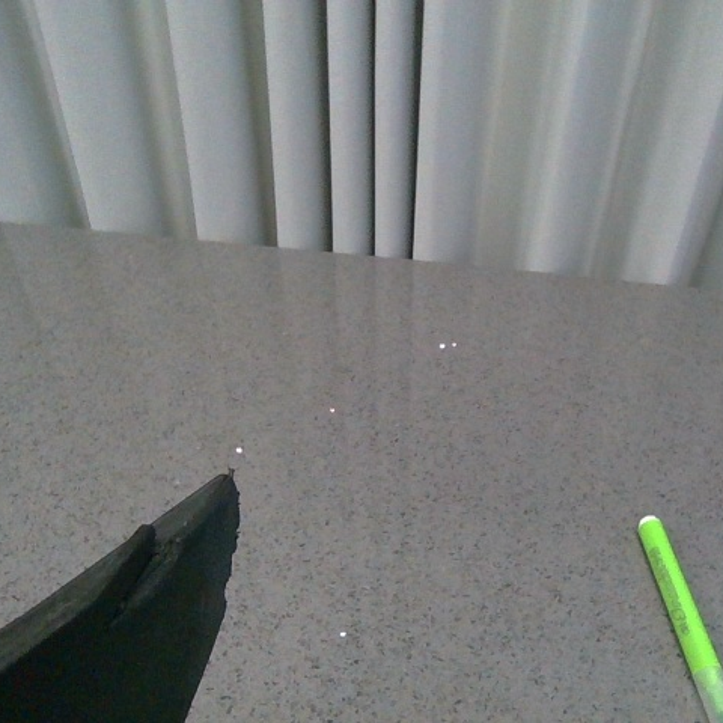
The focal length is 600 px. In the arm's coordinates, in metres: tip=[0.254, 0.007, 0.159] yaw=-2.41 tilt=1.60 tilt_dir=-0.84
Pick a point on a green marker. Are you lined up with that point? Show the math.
Green marker: pixel (678, 601)
Where the gripper would land if lowered straight down: below the image
Error right in the image ≈ 0.135 m
Error up in the image ≈ 0.145 m
Image right, in the arm's axes = (cos(yaw), sin(yaw)) = (cos(-2.41), sin(-2.41)) = (-0.744, -0.668)
Image up, in the arm's axes = (-sin(yaw), cos(yaw)) = (0.668, -0.744)
Move = error right * image right + error up * image up = 0.135 * (-0.744, -0.668) + 0.145 * (0.668, -0.744) = (-0.004, -0.198) m
Goal = tip + move = (0.254, 0.007) + (-0.004, -0.198) = (0.250, -0.191) m
Distance to move = sqrt((-0.004)^2 + (-0.198)^2) = 0.198 m
Lined up (within 0.02 m)? 0.198 >= 0.02, so no
